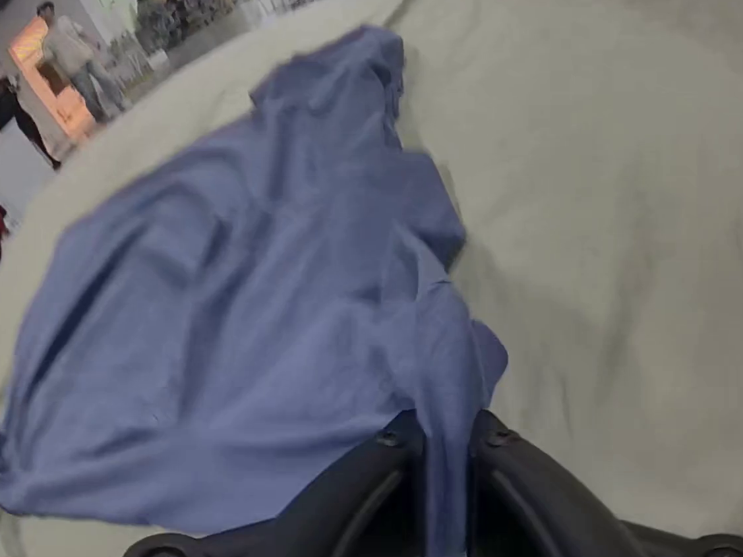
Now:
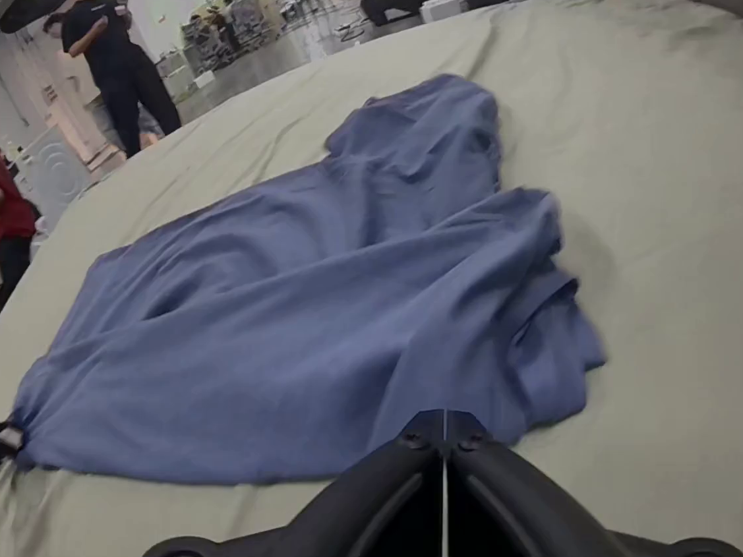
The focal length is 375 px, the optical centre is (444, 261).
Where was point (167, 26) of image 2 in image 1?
[117, 9]
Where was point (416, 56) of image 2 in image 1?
[345, 12]
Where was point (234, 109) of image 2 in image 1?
[179, 81]
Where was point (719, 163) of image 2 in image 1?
[604, 77]
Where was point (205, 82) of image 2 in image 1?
[158, 63]
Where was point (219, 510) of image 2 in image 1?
[153, 404]
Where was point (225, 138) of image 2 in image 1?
[171, 109]
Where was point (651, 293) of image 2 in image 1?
[511, 184]
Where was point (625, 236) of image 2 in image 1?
[496, 142]
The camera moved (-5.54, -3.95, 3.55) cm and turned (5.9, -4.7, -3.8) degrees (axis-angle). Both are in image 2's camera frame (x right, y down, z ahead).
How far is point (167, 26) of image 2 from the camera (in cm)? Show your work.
Same point in image 1: (117, 9)
Lens distortion: too large to triangulate
Depth ≈ 450.2 cm
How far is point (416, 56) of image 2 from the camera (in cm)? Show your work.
Same point in image 1: (345, 12)
Lens distortion: too large to triangulate
Depth ≈ 61.3 cm
